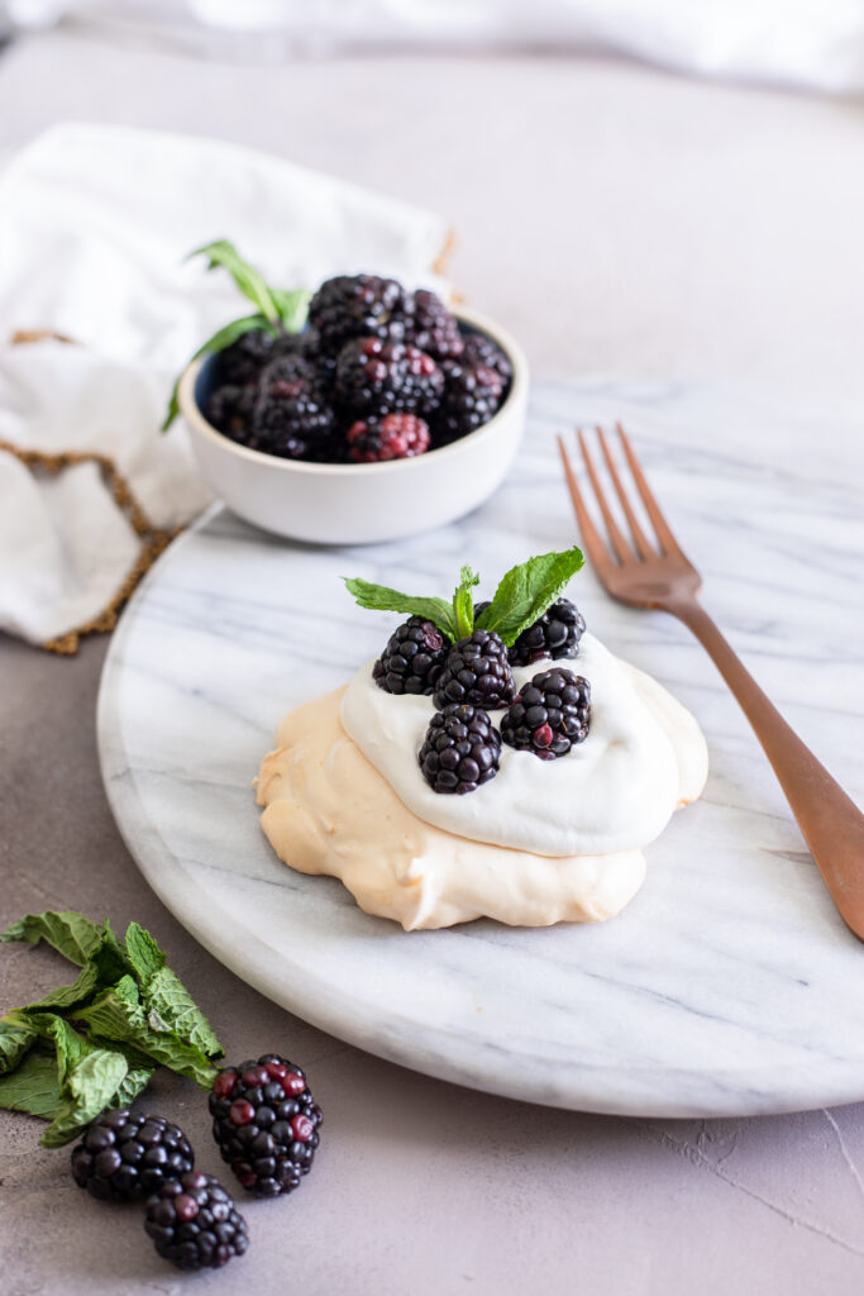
**Width across the white ceramic bowl at 363,484, please.**
8.8 cm

**Width across the blackberry at 266,1124, please.**
2.4 cm

**Width across the bowl of blackberries at 356,411, please.**
9.9 cm

**Guess the length of the cream swirl.**
7.9 cm

**Compute the depth of the white ceramic bowl at 363,484 in camera coordinates.**
55.0 cm

